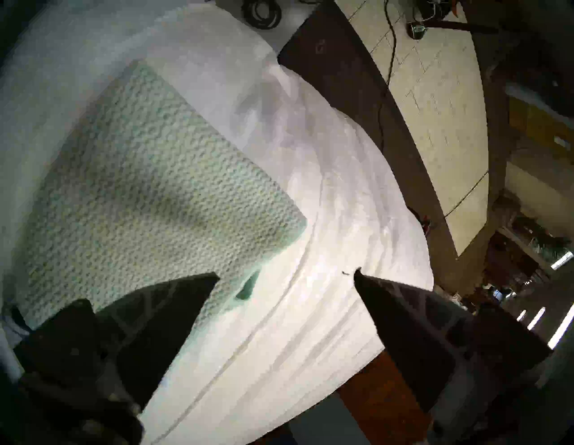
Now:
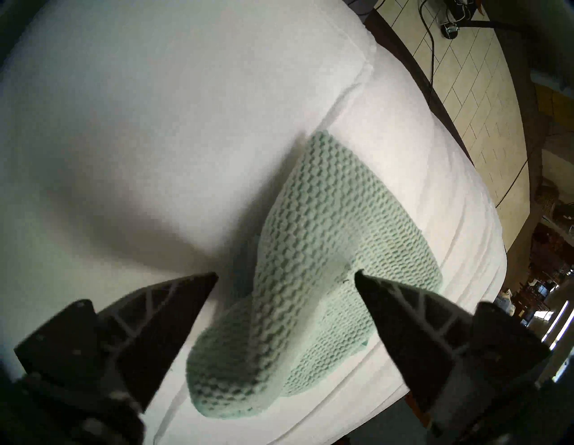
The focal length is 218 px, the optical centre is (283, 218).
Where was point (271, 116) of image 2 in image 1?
out of view
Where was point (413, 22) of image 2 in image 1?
[375, 17]
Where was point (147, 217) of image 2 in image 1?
out of view
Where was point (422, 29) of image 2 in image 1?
[385, 26]
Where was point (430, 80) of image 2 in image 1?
[386, 80]
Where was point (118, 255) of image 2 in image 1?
out of view
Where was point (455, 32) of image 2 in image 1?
[421, 32]
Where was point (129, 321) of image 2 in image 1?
on the gripper
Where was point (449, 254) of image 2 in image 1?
[291, 292]
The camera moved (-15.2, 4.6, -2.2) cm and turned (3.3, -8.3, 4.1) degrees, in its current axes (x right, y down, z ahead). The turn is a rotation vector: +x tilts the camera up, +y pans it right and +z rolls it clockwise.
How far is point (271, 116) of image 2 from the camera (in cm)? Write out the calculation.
Same point in image 1: out of view, so can't triangulate
Depth ≈ 9.5 cm
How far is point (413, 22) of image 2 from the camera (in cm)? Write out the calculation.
Same point in image 1: (375, 17)
Lens distortion: too large to triangulate
Depth ≈ 79.8 cm
